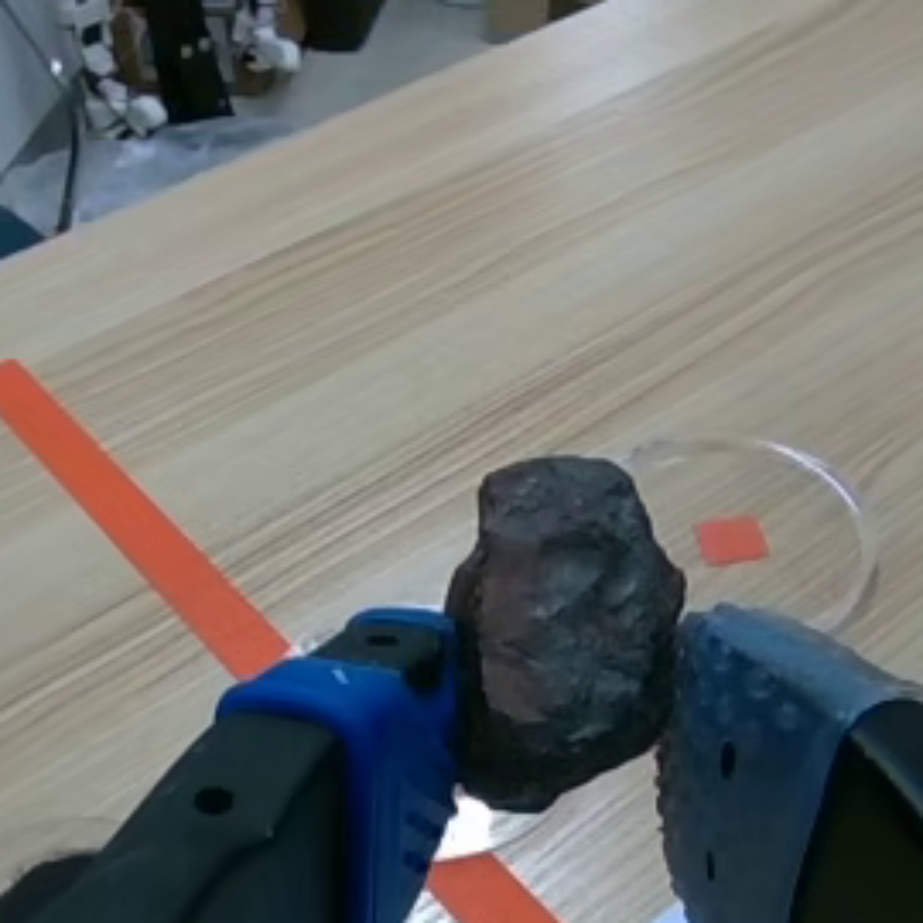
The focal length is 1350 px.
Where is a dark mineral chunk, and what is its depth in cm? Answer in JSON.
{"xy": [562, 599], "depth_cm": 13.6}
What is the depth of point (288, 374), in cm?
48.2
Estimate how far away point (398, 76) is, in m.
2.130
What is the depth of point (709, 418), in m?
0.455
